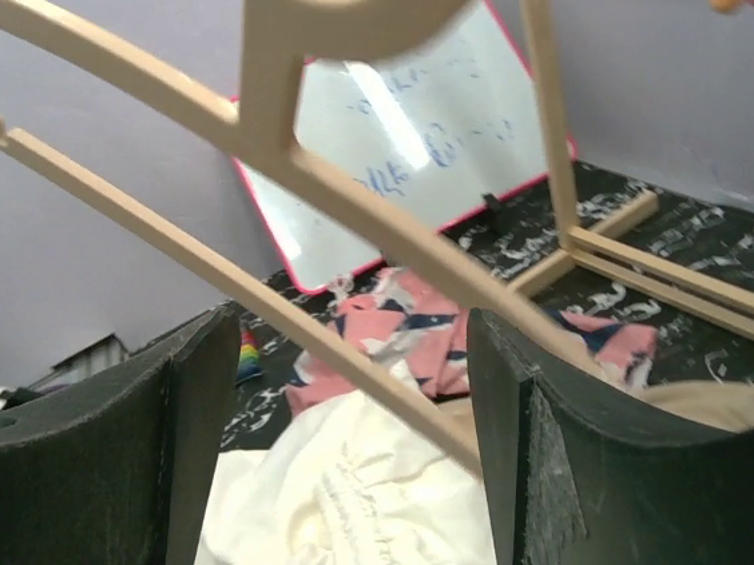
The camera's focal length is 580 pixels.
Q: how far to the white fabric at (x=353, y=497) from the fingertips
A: I estimate 302 mm.
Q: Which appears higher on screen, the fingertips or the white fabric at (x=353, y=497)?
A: In the image, the fingertips appear higher than the white fabric at (x=353, y=497).
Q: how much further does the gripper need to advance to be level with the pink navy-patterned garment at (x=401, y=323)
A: I'd say 231 mm.
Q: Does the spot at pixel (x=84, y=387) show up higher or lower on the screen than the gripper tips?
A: In the 2D image, the spot at pixel (x=84, y=387) appears lower than the gripper tips.
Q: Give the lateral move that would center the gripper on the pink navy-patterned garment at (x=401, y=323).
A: For the pink navy-patterned garment at (x=401, y=323): 32 mm right.
